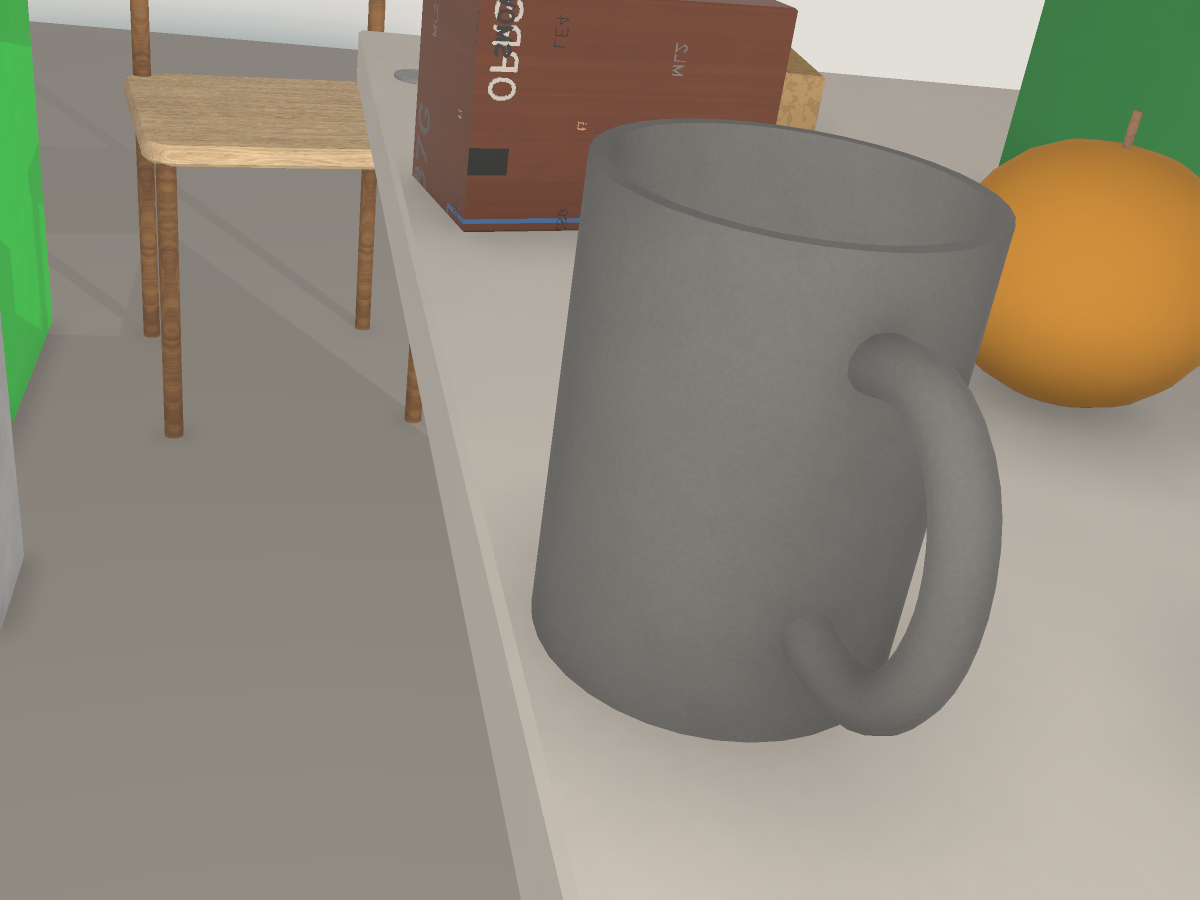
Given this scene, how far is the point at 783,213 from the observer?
24.8 centimetres

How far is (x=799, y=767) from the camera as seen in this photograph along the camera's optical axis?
0.22m

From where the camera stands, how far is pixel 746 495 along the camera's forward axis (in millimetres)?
201

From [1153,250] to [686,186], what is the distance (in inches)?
5.99

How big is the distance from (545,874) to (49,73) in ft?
13.30

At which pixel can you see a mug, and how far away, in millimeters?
[771,432], 195 millimeters

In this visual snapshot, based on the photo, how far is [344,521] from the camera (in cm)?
183.0

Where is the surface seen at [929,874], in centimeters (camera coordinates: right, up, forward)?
(5.2, -6.7, 20.2)

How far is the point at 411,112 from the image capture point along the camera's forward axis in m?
0.57

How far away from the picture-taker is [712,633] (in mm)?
213

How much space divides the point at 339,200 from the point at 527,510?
9.574 ft

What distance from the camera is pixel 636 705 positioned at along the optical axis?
0.23m

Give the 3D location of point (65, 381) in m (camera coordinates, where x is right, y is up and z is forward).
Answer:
(-0.875, 0.112, 2.091)

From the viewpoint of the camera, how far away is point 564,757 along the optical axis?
215 millimetres

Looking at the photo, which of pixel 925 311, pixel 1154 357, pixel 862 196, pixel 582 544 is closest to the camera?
pixel 925 311

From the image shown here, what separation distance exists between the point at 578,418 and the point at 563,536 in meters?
0.02

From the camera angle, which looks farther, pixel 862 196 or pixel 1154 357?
pixel 1154 357

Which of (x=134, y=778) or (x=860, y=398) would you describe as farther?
(x=134, y=778)
